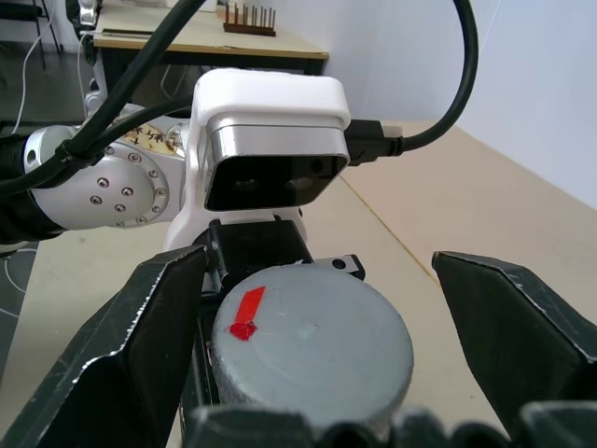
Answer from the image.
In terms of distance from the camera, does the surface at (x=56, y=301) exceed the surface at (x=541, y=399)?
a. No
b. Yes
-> b
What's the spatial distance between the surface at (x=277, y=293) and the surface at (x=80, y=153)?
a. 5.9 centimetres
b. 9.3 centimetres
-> b
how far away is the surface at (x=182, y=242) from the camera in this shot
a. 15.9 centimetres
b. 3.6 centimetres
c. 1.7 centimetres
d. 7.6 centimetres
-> a
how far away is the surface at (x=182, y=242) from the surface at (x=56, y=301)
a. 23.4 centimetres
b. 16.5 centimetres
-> a
